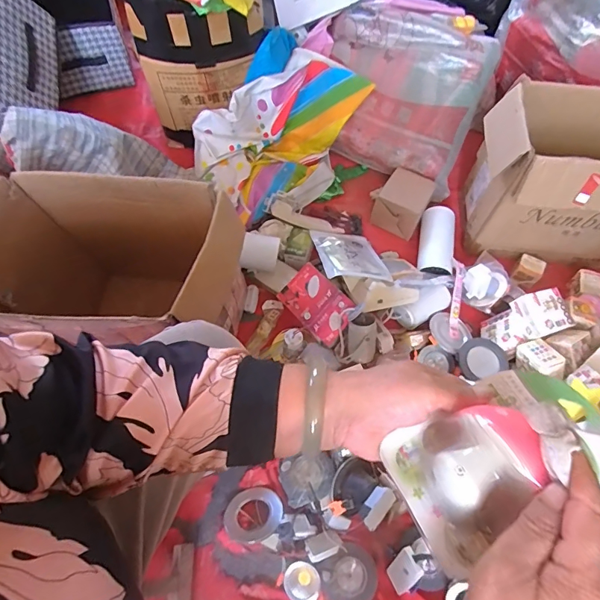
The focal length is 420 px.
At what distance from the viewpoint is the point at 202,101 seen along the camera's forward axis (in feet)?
3.397

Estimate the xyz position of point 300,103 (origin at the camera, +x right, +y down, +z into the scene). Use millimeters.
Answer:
(1, -493, 1045)

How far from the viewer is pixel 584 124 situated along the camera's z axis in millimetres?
884

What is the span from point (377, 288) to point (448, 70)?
22.21 inches

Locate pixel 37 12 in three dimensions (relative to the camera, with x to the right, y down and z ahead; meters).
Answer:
(-0.643, -0.705, 1.026)

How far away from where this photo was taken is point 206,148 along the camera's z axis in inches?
41.01

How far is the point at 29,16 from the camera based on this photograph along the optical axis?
100.1 centimetres

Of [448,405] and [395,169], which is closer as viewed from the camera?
[448,405]

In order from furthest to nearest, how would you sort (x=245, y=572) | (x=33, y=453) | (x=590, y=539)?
1. (x=245, y=572)
2. (x=33, y=453)
3. (x=590, y=539)

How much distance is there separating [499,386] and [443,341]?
554 millimetres

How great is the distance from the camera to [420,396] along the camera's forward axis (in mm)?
288

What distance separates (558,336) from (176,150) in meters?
1.066

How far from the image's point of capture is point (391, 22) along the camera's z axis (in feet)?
3.112

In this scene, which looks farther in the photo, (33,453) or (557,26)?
(557,26)

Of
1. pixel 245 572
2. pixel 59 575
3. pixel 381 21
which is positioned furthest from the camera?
pixel 381 21

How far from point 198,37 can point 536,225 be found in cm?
82.1

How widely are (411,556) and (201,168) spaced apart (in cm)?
93.4

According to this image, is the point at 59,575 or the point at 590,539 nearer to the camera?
the point at 590,539

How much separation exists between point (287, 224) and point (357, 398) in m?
0.727

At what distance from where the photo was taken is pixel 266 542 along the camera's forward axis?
0.704 meters

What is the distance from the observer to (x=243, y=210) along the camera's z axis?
958 mm

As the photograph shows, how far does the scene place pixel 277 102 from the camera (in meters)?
1.046

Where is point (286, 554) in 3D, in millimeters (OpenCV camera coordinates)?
(-21, 416, 694)
